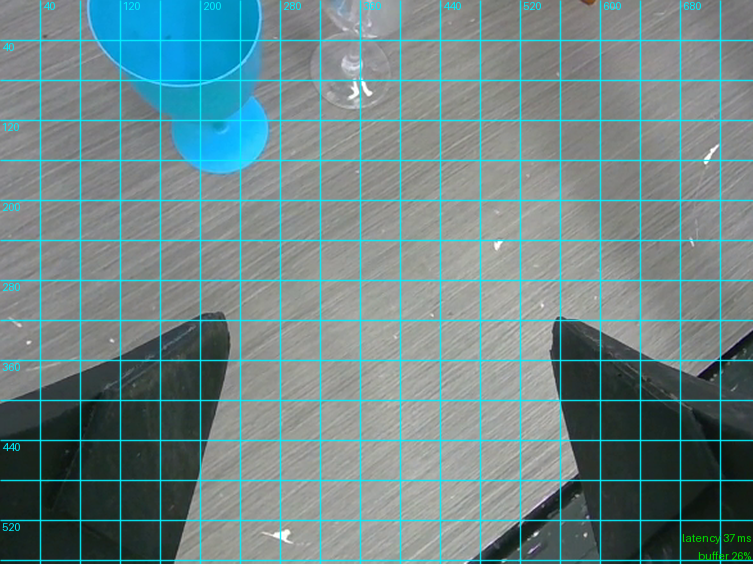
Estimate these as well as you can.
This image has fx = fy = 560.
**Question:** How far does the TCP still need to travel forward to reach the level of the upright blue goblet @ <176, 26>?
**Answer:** 9.8 inches.

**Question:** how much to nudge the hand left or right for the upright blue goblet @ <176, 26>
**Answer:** Left by 5.2 inches.

